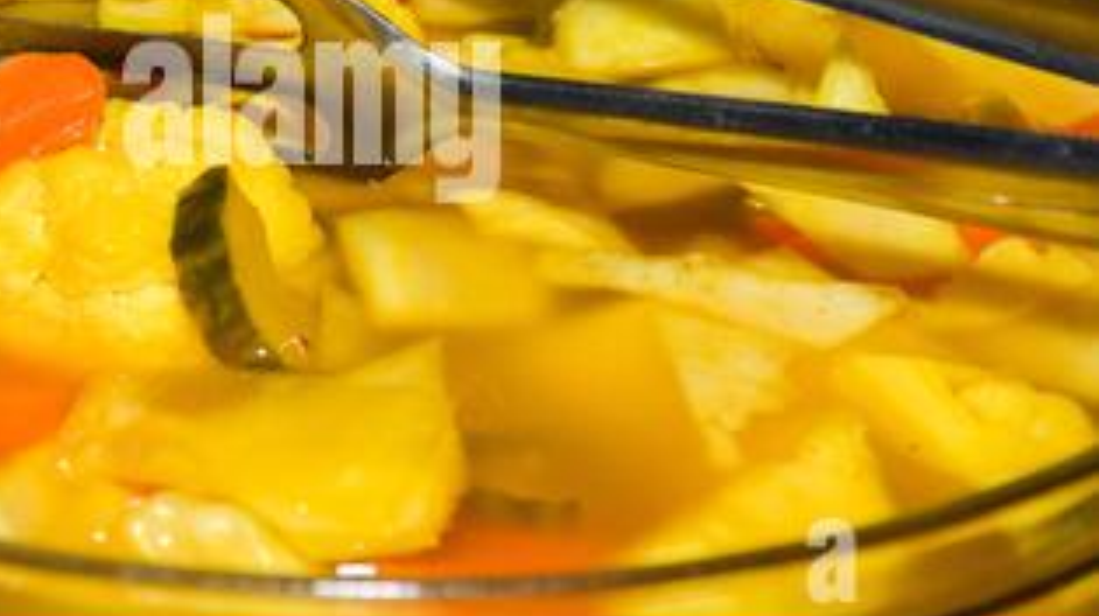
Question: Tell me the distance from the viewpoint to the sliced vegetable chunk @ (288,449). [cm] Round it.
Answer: approx. 44 cm

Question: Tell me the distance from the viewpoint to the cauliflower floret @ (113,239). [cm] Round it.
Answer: approx. 48 cm

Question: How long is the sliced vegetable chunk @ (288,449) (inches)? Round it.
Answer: approx. 2 in

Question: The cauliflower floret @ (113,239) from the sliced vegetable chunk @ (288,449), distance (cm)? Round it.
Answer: approx. 5 cm

